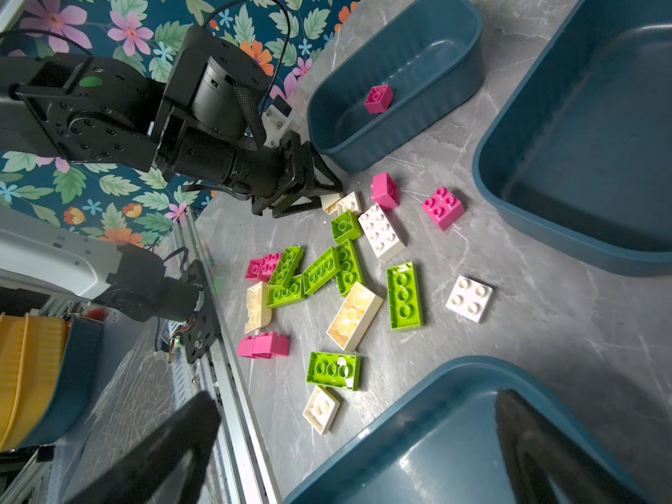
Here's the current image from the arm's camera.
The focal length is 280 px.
> What distance separates the point at (492, 279) from the camera? Answer in meters. Answer in a sentence.
That's 0.254 metres.
> The single pink brick at (378, 98) and the point at (360, 376): distance? Answer in meters. Tell me briefly.
Close to 0.350 metres.
> Which one is closer up, the point at (23, 68) or the single pink brick at (378, 98)? Tell me briefly.
The point at (23, 68), it seems.
> Estimate the camera's range to the point at (261, 360). Answer in meters. Answer in a sentence.
The camera is 0.393 metres from the point at (261, 360).
> Find the depth of the point at (624, 396). Answer in meters. Answer in a sentence.
The depth is 0.180 metres.
> What's the z-distance of the point at (535, 216) from the camera? Answer in meters. Answer in a sentence.
It's roughly 0.190 metres from the lens.
